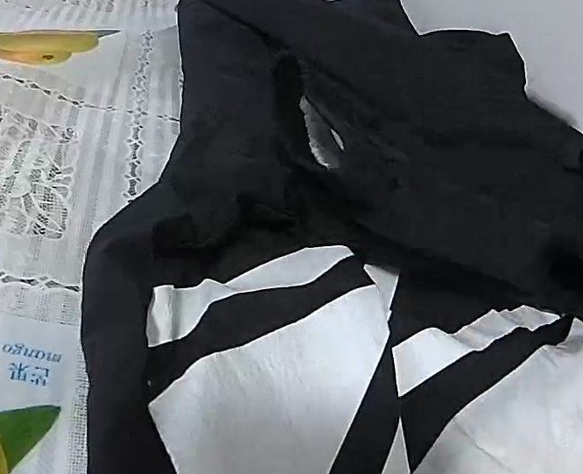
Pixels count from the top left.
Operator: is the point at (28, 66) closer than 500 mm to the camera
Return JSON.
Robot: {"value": true}
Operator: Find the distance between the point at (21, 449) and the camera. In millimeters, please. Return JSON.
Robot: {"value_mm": 109}
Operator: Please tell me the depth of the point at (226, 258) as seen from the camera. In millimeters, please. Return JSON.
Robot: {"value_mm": 168}
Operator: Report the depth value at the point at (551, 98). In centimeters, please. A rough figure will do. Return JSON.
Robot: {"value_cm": 60}
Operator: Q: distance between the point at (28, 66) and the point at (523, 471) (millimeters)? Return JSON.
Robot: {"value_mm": 274}
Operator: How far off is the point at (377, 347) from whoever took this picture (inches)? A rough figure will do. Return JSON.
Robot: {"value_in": 6}
